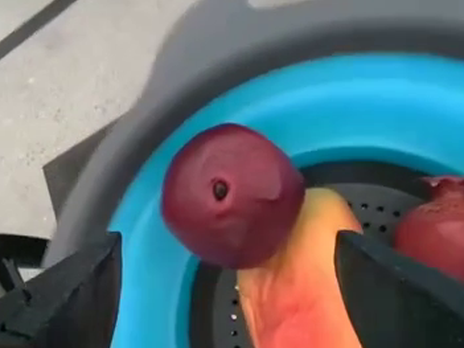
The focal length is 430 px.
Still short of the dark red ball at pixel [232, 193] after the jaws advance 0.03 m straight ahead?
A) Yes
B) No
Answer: B)
